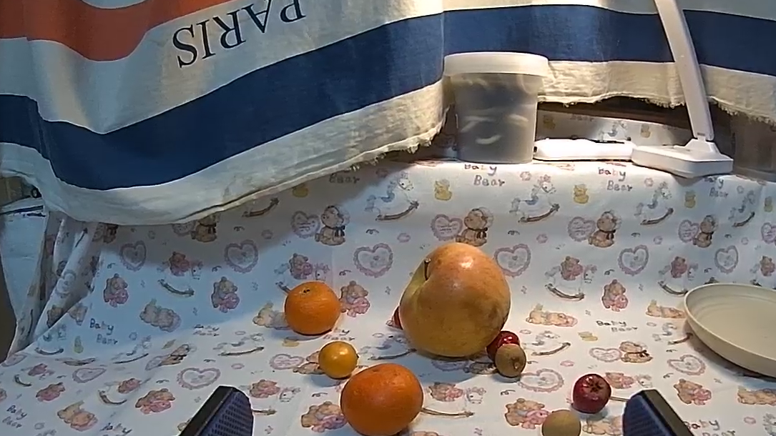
Let me know whether the round tan fruit at 458,297 exceeds 100 mm in width. Return a boolean. Answer: False
please estimate depth for the white desk lamp at 700,159
Use millimetres. Roughly is fine. Answer: 395 mm
Report the depth value at the cream plate at 772,333. Use millimetres. Roughly is fine. Answer: 345 mm
Compute the depth of the round tan fruit at 458,297 in camera coordinates. Use millimetres. Roughly is fine. Answer: 305 mm
distance camera the small orange fruit at 382,397
Use millimetres. Roughly is fine. Answer: 239 mm
